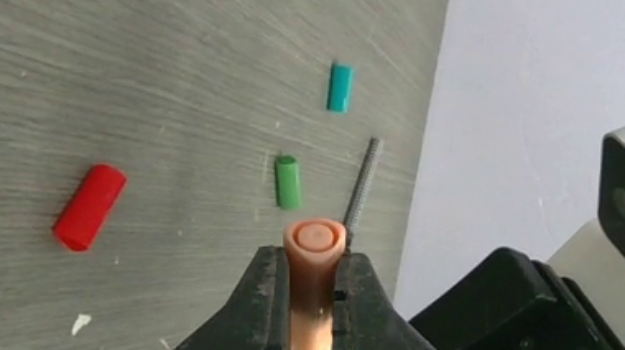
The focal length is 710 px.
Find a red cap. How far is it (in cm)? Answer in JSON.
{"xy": [89, 207], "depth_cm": 24.2}
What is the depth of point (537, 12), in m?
0.746
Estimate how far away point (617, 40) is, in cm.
71.9
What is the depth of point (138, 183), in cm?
27.9
